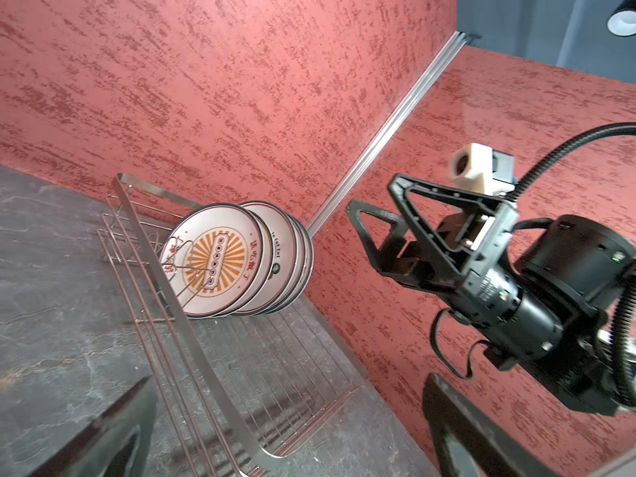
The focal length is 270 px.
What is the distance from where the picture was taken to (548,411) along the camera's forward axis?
0.645 meters

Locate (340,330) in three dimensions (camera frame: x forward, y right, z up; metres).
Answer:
(0.897, 0.069, -0.281)

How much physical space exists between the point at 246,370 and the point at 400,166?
77.2 cm

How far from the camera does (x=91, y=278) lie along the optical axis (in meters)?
0.331

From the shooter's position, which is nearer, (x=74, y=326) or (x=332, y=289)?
(x=74, y=326)

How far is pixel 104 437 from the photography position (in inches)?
2.50

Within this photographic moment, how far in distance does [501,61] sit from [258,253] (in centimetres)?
95.1

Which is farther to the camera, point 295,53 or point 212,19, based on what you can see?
point 295,53

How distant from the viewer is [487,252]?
0.660 ft

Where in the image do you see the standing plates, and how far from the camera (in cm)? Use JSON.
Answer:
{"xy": [216, 264], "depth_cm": 40.4}

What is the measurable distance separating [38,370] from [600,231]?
50.1cm

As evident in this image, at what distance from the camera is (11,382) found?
19.8 centimetres

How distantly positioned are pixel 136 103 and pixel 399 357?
0.855m

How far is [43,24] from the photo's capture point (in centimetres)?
32.9

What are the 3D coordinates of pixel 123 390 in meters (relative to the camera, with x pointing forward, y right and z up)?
(0.260, -0.204, -0.149)

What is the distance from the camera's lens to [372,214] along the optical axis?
31.2 centimetres

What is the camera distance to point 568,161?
2.416 ft

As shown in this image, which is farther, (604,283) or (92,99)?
(92,99)
